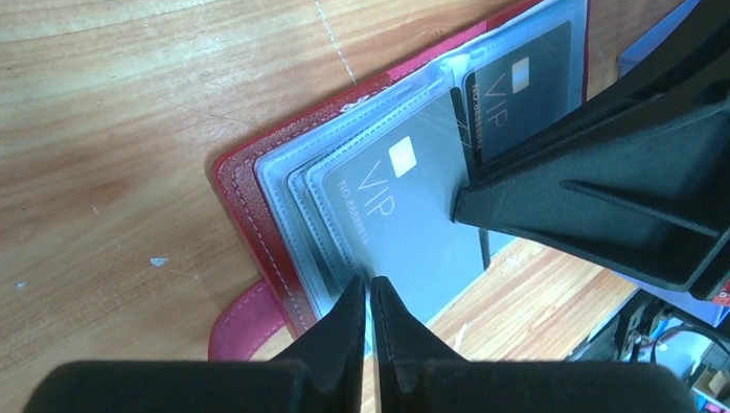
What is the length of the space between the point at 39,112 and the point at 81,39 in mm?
17

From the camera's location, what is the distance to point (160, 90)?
0.334ft

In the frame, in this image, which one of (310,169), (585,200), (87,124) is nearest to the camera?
(87,124)

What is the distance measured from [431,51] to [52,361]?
0.134 m

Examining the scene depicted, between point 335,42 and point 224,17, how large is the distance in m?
0.031

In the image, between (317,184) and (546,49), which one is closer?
(317,184)

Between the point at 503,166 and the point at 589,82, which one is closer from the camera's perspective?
the point at 503,166

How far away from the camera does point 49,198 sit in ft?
0.315

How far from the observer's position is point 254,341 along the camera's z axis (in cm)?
13.9

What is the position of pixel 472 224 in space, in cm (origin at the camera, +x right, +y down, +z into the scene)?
(3.8, 0.6, 16.1)

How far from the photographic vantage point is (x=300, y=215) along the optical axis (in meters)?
0.132

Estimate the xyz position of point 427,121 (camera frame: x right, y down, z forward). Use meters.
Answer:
(0.020, -0.027, 0.145)

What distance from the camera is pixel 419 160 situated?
148 millimetres

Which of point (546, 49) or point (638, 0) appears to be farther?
point (638, 0)

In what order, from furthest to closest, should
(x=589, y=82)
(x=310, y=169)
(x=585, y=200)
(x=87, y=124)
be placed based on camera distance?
(x=589, y=82), (x=585, y=200), (x=310, y=169), (x=87, y=124)

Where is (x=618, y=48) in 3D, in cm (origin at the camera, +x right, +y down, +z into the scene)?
(12.2, -7.6, 21.5)

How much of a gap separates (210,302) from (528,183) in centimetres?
10.6

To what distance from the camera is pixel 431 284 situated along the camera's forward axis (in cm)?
17.0

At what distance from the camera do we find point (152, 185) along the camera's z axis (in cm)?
10.8

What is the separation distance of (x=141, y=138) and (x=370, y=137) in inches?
2.43

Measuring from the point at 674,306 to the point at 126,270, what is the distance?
47.1cm

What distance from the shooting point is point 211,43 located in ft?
0.344

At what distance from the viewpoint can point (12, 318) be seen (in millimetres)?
100
